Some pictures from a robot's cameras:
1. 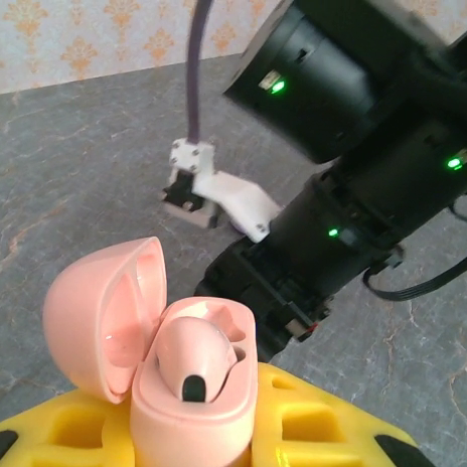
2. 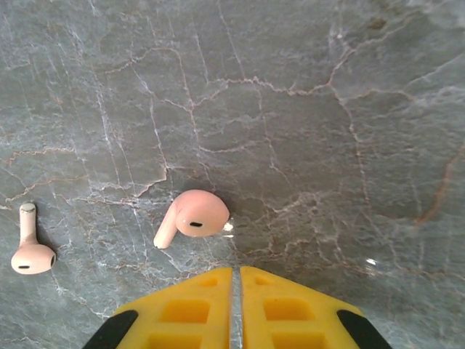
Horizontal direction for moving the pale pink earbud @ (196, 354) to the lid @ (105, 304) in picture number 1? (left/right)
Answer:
Left.
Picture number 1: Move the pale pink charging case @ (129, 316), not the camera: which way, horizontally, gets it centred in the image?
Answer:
Right.
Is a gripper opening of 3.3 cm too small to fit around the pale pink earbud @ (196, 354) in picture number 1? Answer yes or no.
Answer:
No.
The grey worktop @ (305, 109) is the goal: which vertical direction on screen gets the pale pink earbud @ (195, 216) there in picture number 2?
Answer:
Up.
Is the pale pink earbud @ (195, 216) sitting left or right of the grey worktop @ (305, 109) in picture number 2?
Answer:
Left.
